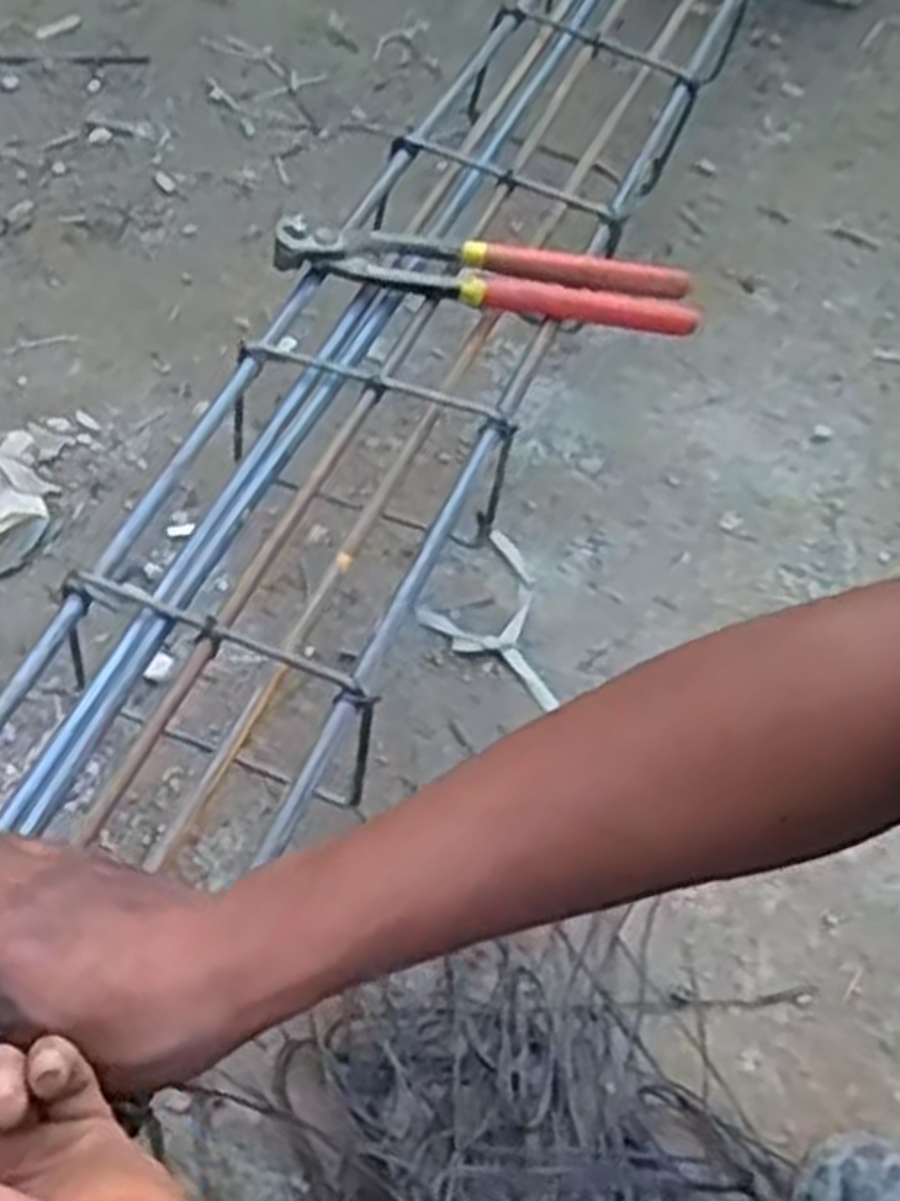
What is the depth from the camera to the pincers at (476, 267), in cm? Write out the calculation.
Opposite edges: (274, 248), (694, 310)
Real span across the line of sight ≈ 22.4 cm
Span in pixels = sqrt((694 - 274)^2 + (310 - 248)^2) = 425 px
Focal length ≈ 1330 px
Depth = focal length * real span / span in pixels = 1330 * 22.4 / 425 = 70.1 cm
